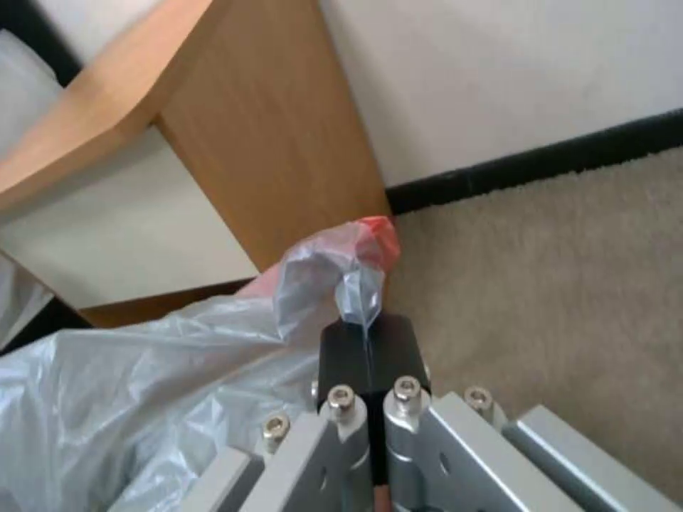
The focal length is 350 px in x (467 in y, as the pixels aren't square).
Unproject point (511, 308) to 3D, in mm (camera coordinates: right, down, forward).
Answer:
(250, 58, 510)

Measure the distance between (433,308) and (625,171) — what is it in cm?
33.2

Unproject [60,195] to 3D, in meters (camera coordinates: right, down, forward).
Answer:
(-0.272, -0.044, 0.330)

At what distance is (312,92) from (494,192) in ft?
1.180

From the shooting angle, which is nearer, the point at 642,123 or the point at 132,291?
the point at 132,291

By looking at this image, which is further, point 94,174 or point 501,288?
point 501,288

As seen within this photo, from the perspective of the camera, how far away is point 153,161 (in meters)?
0.277

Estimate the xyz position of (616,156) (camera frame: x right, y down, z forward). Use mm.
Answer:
(425, -117, 532)

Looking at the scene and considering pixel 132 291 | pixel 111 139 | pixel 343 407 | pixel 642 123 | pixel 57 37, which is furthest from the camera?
pixel 57 37

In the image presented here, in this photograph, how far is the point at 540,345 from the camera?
46.8cm

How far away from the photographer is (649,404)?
388mm

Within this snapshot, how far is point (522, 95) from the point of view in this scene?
0.513 m

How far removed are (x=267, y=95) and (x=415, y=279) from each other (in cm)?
35.6

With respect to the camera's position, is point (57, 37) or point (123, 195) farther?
point (57, 37)

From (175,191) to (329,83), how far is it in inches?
11.17

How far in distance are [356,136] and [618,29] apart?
36.1cm

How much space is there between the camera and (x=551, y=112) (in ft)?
1.704

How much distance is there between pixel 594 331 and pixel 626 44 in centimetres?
28.3

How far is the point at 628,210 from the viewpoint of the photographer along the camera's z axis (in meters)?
0.499

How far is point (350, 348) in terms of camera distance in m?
0.109

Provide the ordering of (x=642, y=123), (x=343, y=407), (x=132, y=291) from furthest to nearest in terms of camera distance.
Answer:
(x=642, y=123) > (x=132, y=291) > (x=343, y=407)

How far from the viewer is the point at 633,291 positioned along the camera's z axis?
0.449 metres

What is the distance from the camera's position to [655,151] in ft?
1.693
